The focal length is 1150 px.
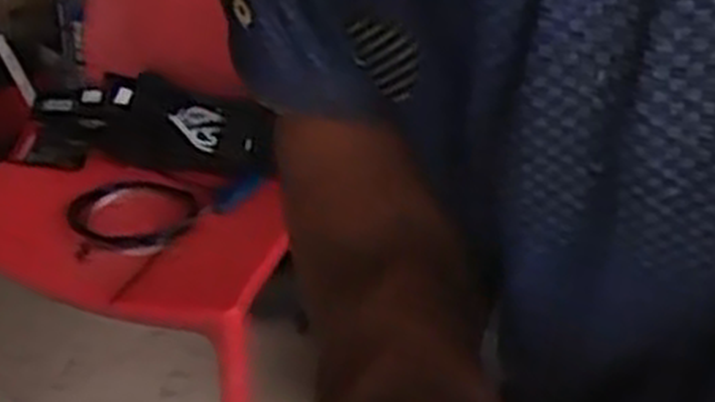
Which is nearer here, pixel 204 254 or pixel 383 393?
pixel 383 393

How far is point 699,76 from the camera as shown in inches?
10.30

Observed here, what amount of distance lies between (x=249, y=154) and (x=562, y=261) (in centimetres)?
115.1

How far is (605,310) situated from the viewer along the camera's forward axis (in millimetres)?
344

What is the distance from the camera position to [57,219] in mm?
1403

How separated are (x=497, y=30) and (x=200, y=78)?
4.217 ft

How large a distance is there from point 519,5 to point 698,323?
0.345ft

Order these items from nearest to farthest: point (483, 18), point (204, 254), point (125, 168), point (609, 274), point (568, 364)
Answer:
point (483, 18) → point (609, 274) → point (568, 364) → point (204, 254) → point (125, 168)

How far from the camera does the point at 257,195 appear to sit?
141.8 cm

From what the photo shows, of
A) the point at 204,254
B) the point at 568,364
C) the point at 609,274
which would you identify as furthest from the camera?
the point at 204,254

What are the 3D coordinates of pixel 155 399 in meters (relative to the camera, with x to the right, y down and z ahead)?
(-0.305, 0.301, 1.720)

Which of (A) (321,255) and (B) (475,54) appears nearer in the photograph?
(B) (475,54)

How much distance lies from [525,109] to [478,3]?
2.9cm

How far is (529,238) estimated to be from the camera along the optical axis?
1.077ft

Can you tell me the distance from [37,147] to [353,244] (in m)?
1.167

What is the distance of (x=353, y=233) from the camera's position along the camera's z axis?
401mm

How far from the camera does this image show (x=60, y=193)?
1.427 metres

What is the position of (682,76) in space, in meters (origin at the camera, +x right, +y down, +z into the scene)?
(0.072, -0.028, 0.262)

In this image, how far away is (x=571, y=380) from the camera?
1.277 feet

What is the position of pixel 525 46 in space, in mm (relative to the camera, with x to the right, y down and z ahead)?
(41, -38, 286)

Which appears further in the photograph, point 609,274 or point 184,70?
point 184,70

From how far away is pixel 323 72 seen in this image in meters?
0.411

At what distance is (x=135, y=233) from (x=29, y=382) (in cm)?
50.9
